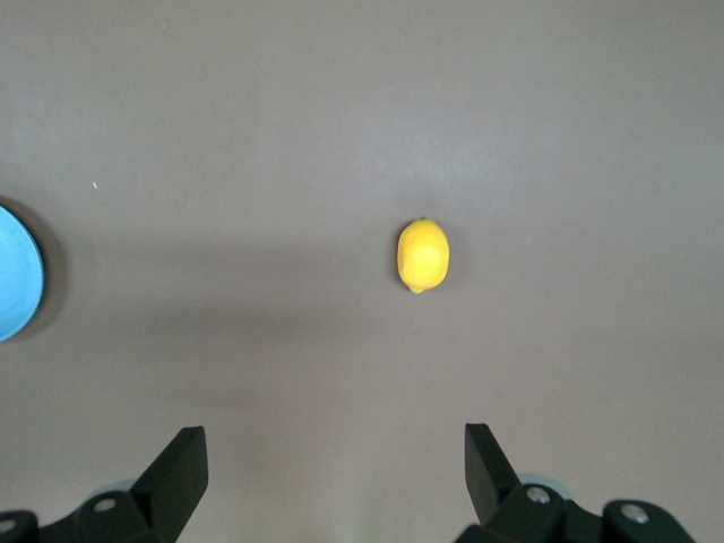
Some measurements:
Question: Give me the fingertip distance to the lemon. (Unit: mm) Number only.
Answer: 362

